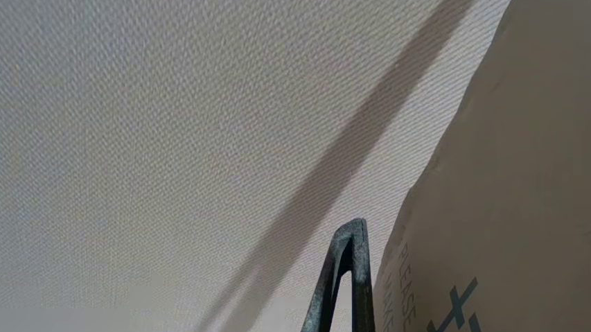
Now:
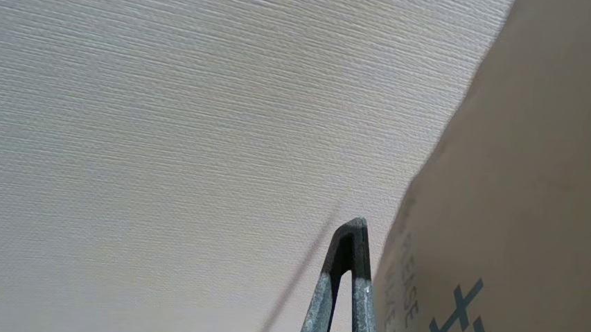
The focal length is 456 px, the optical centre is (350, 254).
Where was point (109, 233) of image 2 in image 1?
[247, 261]
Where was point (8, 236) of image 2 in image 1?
[159, 253]
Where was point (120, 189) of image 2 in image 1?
[273, 226]
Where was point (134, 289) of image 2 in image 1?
[245, 311]
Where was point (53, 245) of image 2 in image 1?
[193, 266]
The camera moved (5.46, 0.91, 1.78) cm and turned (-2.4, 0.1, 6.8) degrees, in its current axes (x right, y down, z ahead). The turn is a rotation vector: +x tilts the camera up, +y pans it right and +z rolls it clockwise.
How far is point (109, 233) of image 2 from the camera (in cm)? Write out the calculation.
In image 1: (247, 261)
Lens distortion: small
Without the rotation = (247, 261) rotated by (2.4, -0.1, -6.8) degrees = (247, 254)
Disparity in x = 247 − 109 = 138 px
Pixels from centre = 247 − 350 = -103 px
Depth = (focal length × move right − pixels from centre × move ahead) ÷ disparity = (456 × 5.46 − (-103) × 1.78) ÷ 138 = (2489.76 − (-183.34)) ÷ 138 = 2673.1 ÷ 138 = 19.4 cm
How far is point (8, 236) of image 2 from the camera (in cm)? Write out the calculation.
In image 1: (159, 253)
Lens distortion: small
Without the rotation = (159, 253) rotated by (2.4, -0.1, -6.8) degrees = (158, 257)
Disparity in x = 158 − 8 = 150 px
Pixels from centre = 158 − 350 = -192 px
Depth = (focal length × move right − pixels from centre × move ahead) ÷ disparity = (456 × 5.46 − (-192) × 1.78) ÷ 150 = (2489.76 − (-341.76)) ÷ 150 = 2831.52 ÷ 150 = 18.9 cm
